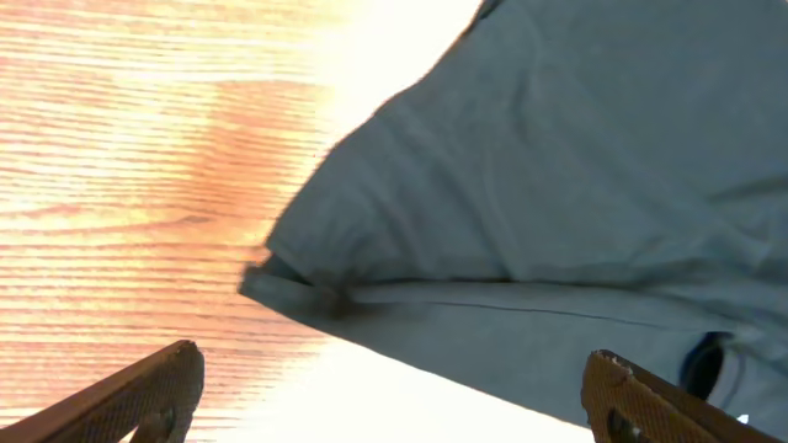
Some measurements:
The distance from the camera to the grey garment at pixel (564, 177) is 27 centimetres.
Relative to the end effector, the grey garment at pixel (564, 177) falls on the right.
